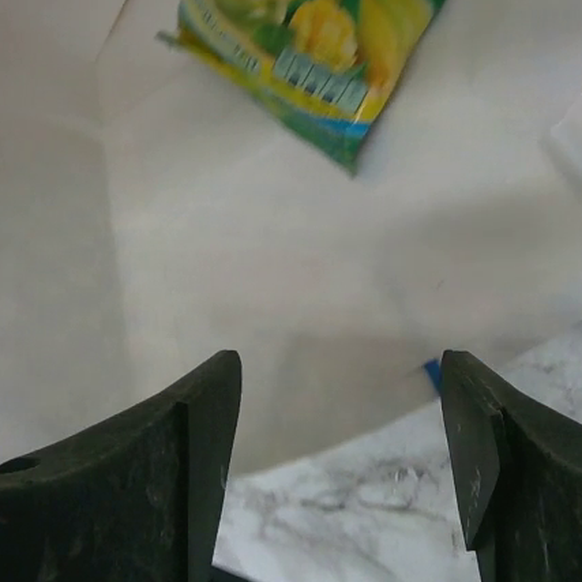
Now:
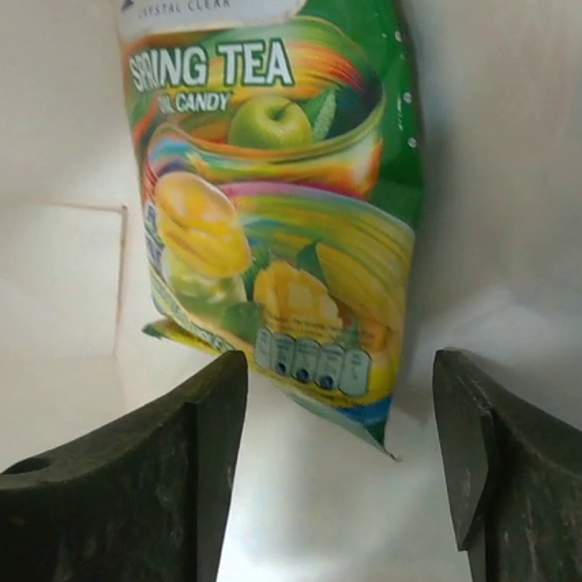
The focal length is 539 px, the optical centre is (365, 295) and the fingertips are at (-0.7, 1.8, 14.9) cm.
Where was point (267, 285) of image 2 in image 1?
[306, 16]
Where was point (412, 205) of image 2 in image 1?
out of view
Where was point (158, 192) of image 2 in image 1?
out of view
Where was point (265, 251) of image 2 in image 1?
out of view
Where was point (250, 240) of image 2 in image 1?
out of view
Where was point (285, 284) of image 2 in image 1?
[322, 19]
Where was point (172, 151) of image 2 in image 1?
out of view
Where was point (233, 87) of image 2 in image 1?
out of view
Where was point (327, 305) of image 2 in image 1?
[348, 45]
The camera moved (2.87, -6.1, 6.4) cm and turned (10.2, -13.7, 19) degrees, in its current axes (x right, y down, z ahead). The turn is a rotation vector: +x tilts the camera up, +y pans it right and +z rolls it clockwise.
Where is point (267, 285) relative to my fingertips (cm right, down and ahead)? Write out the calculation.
Match in image 1: (306, 16)
Lens distortion: small
With the camera's turn undone = (306, 16) rotated by (-10.2, 13.7, -19) degrees = (367, 141)
Shift in y = 141 − 285 = -144 px
Pixels from centre = 141 − 295 = -154 px
Depth = (focal length × move down − pixels from centre × move ahead) ÷ shift = (539 × (-6.1) − (-154) × 6.4) ÷ (-144) = (-3287.9 − (-985.6)) ÷ (-144) = -2302.3 ÷ (-144) = 16.0 cm
Right of the camera = (x − centre x) × depth ÷ focal length = (267 − 365) × 16.0 ÷ 539 = -2.9 cm
Down from the camera = (y − centre y) × depth ÷ focal length = (285 − 295) × 16.0 ÷ 539 = -0.3 cm
From the fingertips = (right, down, depth) − fingertips = (-2.9, -0.3, 16.0) − (-0.7, 1.8, 14.9) = (-2.2, -2.1, 1.1) cm
Is that point where the fingertips would close? no
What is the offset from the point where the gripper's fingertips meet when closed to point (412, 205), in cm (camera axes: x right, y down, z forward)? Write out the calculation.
Match in image 1: out of view, so can't triangulate
Estimated depth ≈ 13.3 cm
Right of the camera = (x − centre x) × depth ÷ focal length = (412 − 365) × 13.3 ÷ 539 = 1.2 cm
Down from the camera = (y − centre y) × depth ÷ focal length = (205 − 295) × 13.3 ÷ 539 = -2.2 cm
From the fingertips = (right, down, depth) − fingertips = (1.2, -2.2, 13.3) − (-0.7, 1.8, 14.9) = (1.9, -4.0, -1.6) cm
Is that point where the fingertips would close? no
